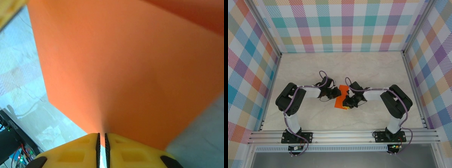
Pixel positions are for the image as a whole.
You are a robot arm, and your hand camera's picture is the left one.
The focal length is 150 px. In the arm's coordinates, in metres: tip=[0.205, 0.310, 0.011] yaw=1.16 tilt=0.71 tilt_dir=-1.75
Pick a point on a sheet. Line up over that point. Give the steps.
Sheet: at (125, 68)
Where the gripper would land: (106, 136)
Gap right in the picture ≈ 0.010 m
Gap up in the picture ≈ 0.052 m
Picture right, in the arm's axes = (cos(yaw), sin(yaw)) = (cos(1.16), sin(1.16)) = (0.399, 0.917)
Picture up, in the arm's axes = (-sin(yaw), cos(yaw)) = (-0.917, 0.399)
Move = gap right × picture right + gap up × picture up = 0.010 × (0.399, 0.917) + 0.052 × (-0.917, 0.399) = (-0.044, 0.030) m
New position = tip + move = (0.205, 0.310) + (-0.044, 0.030) = (0.161, 0.340) m
Length of the move = √((-0.044)² + 0.030²) = 0.053 m
Lined up before moving (within 0.02 m)? 0.053 ≥ 0.02, so no
